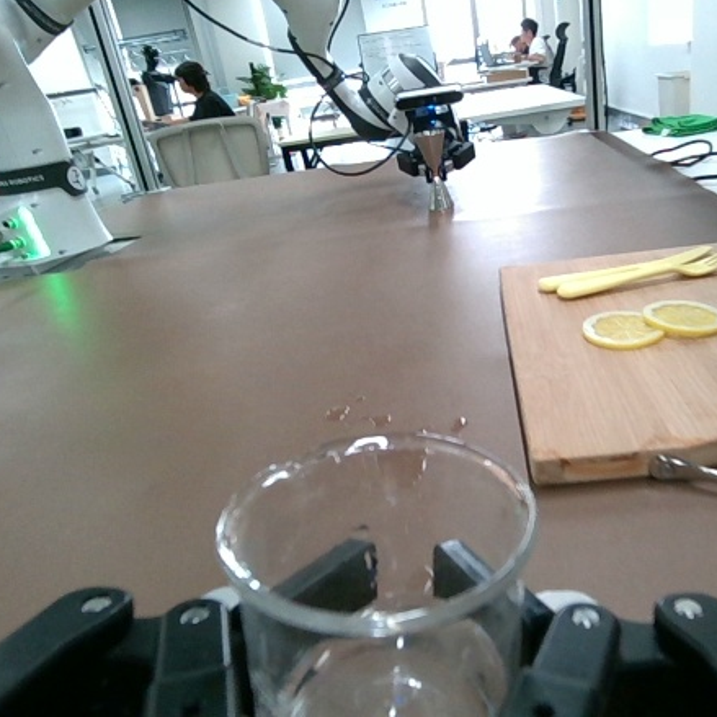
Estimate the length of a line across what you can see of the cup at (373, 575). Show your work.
Physical span ≈ 5.0 cm
Endpoints: (229, 575), (520, 575)
Span in the image = 520 − 229 = 291 px
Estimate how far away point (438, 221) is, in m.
0.919
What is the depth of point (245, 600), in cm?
10.3
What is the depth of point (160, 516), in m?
0.352
